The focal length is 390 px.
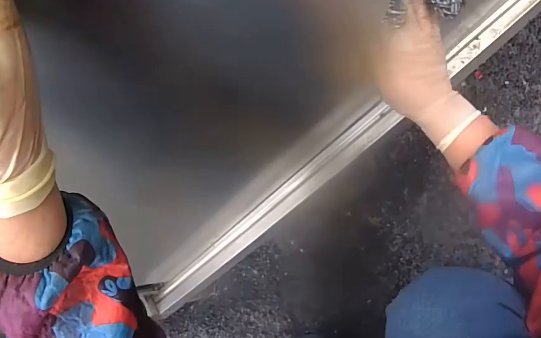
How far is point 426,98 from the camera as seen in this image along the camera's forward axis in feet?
1.164

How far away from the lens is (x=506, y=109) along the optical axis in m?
0.626

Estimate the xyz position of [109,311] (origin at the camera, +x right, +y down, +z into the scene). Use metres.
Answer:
(-0.105, 0.091, 0.220)

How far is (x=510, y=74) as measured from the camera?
0.625m

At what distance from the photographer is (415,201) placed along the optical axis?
2.344ft

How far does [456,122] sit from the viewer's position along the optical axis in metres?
0.355

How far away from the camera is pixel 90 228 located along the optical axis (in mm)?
202

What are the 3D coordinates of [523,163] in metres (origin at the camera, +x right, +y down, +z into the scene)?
(0.240, -0.001, 0.313)

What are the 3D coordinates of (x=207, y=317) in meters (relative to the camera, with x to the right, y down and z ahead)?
(-0.180, 0.400, 0.983)

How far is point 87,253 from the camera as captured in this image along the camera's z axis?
0.631 ft

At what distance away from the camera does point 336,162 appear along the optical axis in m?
0.602

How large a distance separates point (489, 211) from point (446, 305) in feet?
0.345

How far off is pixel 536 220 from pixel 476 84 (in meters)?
0.457

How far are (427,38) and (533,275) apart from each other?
0.247m

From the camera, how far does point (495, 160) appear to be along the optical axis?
31.9 centimetres
